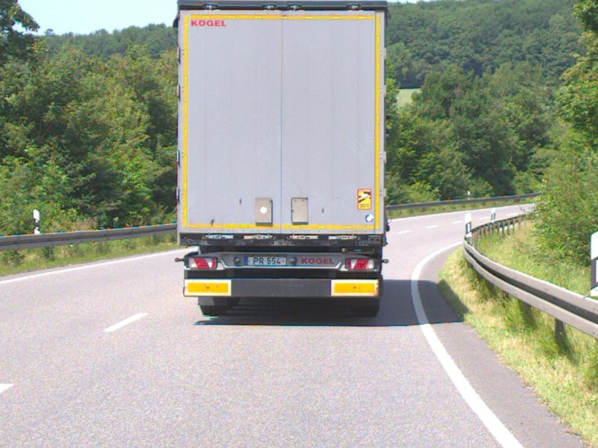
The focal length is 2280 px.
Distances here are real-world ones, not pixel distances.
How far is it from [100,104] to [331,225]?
48233 mm

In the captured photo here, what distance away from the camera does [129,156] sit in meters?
78.5

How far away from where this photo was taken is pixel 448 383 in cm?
1948

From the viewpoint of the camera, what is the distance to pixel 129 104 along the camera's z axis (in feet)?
248

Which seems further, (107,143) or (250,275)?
(107,143)

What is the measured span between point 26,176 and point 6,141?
13.3 ft

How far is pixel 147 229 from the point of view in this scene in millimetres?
65046

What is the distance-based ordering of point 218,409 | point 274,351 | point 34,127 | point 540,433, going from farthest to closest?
point 34,127 > point 274,351 > point 218,409 > point 540,433

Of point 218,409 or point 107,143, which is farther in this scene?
point 107,143

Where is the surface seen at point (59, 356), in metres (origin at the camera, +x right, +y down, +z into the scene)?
(-2.36, 1.30, 22.44)

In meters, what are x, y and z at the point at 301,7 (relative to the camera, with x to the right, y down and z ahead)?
(0.04, -2.51, 26.62)

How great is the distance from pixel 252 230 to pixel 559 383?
8.59 meters

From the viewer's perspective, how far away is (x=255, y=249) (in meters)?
29.0

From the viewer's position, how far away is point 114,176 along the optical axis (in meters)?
76.1

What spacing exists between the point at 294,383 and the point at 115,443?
5.05 meters

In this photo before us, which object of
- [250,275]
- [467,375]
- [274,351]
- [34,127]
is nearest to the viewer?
[467,375]

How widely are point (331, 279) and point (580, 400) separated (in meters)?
11.0

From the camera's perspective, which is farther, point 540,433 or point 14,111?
point 14,111

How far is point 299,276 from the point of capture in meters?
29.5

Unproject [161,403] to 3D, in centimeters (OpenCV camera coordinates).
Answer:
(-105, 137, 1738)

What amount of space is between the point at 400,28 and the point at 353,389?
839 centimetres

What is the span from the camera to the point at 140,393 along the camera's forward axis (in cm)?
1821

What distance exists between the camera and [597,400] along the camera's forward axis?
17.1 meters
